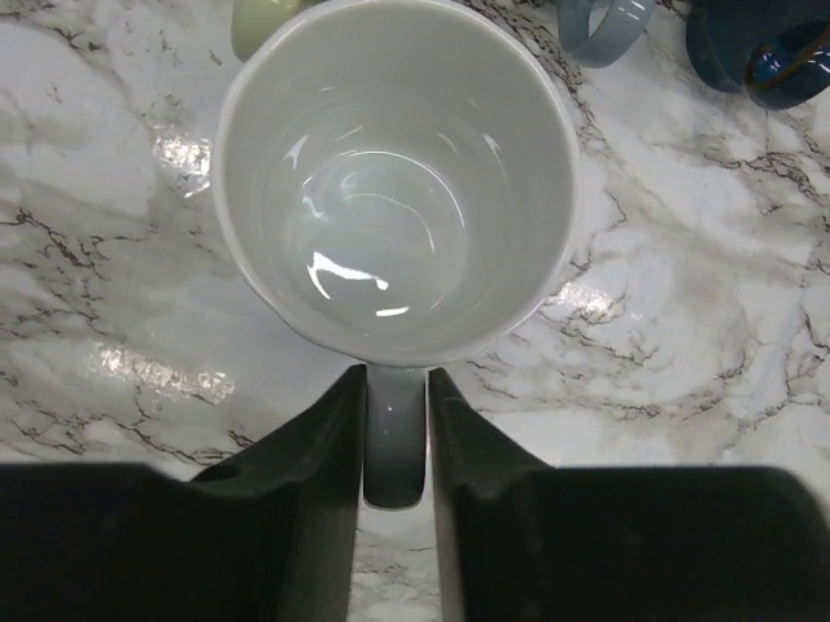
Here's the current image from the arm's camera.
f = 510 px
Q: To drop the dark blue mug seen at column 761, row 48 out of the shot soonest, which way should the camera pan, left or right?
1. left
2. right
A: 1. left
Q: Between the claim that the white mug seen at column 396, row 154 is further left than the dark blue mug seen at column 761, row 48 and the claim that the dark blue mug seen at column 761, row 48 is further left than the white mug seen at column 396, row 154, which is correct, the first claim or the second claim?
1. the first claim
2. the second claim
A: 1. the first claim
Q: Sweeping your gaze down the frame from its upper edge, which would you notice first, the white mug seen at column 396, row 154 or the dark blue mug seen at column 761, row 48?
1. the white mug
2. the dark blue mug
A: 2. the dark blue mug
